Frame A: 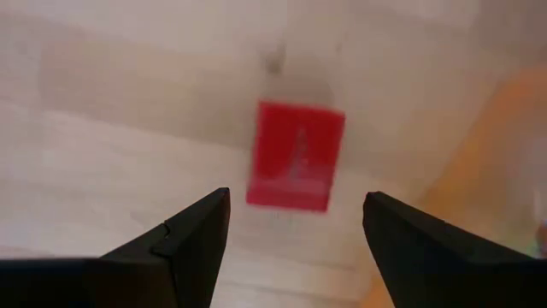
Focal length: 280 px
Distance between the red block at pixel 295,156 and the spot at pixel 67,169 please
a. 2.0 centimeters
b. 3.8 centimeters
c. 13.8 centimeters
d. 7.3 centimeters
c
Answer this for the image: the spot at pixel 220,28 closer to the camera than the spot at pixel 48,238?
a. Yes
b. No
a
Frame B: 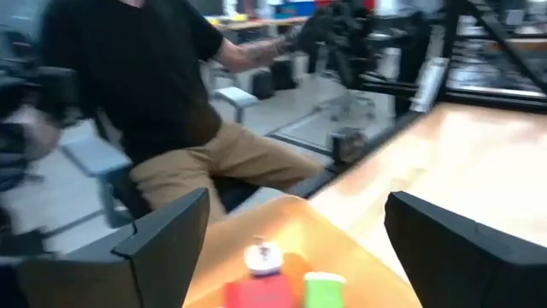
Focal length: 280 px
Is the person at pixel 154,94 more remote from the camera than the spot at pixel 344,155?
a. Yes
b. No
a
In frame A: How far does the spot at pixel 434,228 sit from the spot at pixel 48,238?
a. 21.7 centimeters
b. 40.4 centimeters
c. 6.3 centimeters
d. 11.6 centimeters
a
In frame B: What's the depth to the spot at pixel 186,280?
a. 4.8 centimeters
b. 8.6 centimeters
b
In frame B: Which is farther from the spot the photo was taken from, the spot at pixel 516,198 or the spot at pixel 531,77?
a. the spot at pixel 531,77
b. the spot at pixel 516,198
a
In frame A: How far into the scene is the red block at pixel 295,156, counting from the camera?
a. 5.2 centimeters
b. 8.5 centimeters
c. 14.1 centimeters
c
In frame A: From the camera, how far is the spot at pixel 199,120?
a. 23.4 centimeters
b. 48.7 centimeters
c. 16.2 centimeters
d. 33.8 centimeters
c
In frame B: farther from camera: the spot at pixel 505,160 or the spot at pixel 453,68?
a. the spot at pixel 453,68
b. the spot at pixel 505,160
a
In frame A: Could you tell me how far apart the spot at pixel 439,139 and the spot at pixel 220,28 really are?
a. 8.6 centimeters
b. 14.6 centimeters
b
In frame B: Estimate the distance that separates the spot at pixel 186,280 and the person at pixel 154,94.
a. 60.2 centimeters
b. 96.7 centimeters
a
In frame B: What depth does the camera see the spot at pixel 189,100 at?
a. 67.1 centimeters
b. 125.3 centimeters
a
